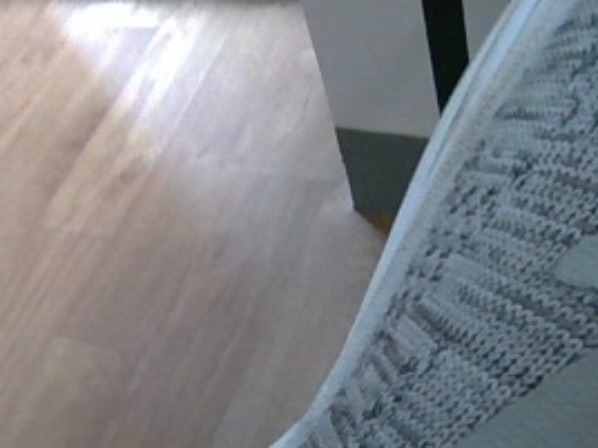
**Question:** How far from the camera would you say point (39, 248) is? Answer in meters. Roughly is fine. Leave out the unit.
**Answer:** 1.04

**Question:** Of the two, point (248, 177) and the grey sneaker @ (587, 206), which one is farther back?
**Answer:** point (248, 177)

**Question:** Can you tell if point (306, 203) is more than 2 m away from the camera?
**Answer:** No.

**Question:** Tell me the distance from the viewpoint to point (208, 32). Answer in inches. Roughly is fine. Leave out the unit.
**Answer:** 49

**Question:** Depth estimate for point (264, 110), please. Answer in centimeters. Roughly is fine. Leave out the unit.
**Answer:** 110

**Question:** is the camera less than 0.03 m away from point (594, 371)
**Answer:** No.

